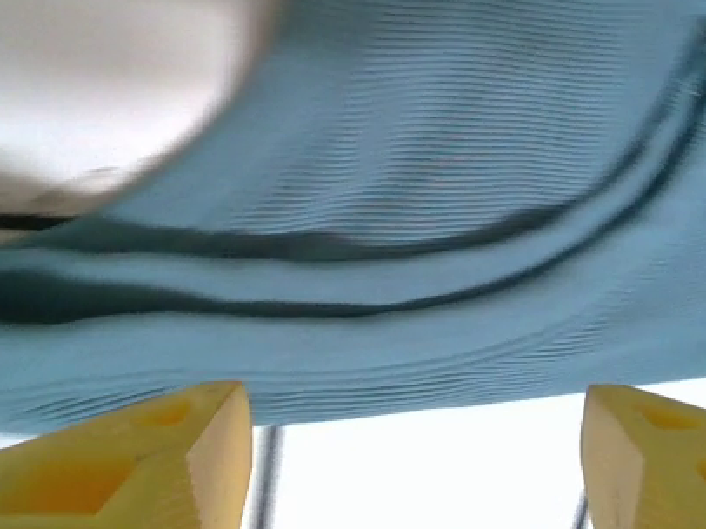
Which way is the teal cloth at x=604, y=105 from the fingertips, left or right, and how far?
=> right 4.7 centimeters
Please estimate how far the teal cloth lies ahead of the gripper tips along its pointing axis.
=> ~9.1 centimeters
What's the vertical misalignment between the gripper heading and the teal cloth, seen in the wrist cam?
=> up 1.0 centimeters
